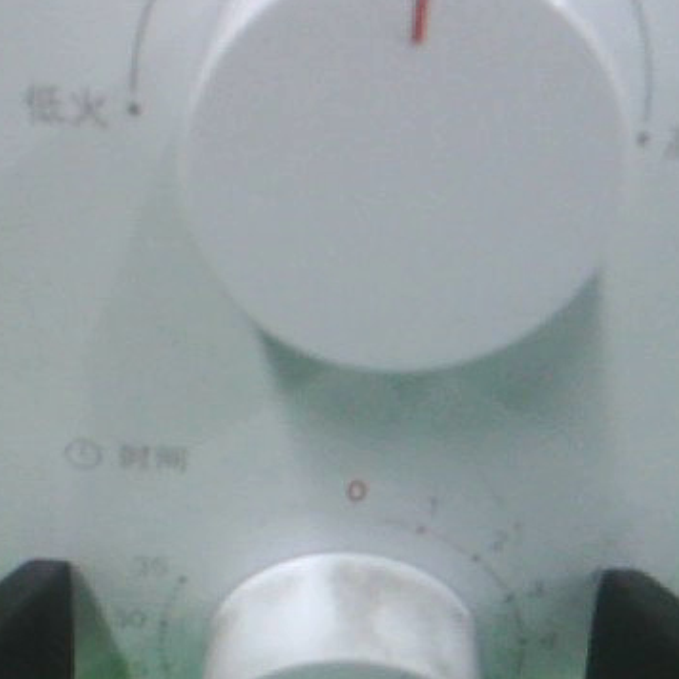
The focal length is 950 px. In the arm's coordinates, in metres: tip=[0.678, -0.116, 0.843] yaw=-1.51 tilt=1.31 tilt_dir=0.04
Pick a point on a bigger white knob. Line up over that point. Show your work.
Bigger white knob: pixel (407, 151)
Where the gripper would land: (341, 631)
Offset right in the picture ≈ 0.000 m
Offset up in the picture ≈ -0.005 m (measured parallel to the ground, though from here the point appears above the landing spot)
Picture right, in the arm's axes = (cos(yaw), sin(yaw)) = (cos(-1.51), sin(-1.51)) = (0.061, -0.998)
Picture up, in the arm's axes = (-sin(yaw), cos(yaw)) = (0.998, 0.061)
Move = offset right * picture right + offset up * picture up = 0.000 * (0.061, -0.998) + (-0.005) * (0.998, 0.061) = (-0.005, 0.000) m
New position = tip + move = (0.678, -0.116) + (-0.005, 0.000) = (0.673, -0.116) m
Distance to move = sqrt((-0.005)^2 + 0.000^2) = 0.005 m
Lined up before moving (within 0.02 m)? 0.005 < 0.02, so yes
